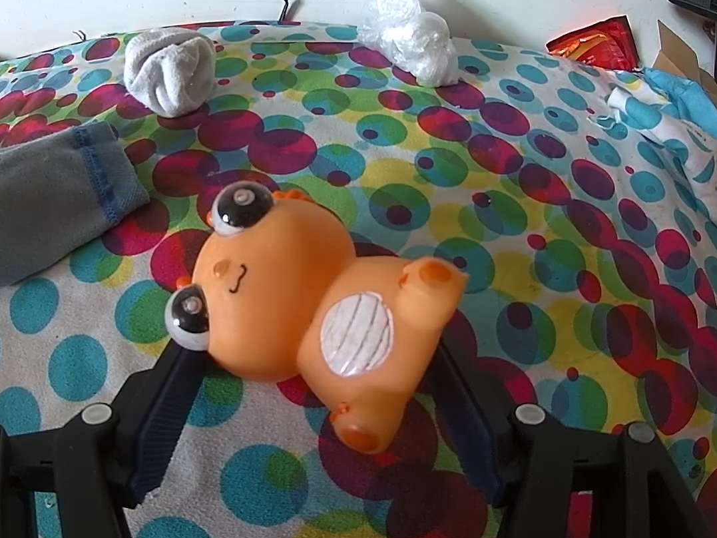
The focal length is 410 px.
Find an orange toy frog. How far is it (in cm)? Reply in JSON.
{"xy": [280, 297], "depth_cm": 9.2}
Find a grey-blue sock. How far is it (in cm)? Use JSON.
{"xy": [6, 216], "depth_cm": 12.5}
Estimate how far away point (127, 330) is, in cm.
12.7
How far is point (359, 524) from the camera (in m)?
0.090
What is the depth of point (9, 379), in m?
0.110
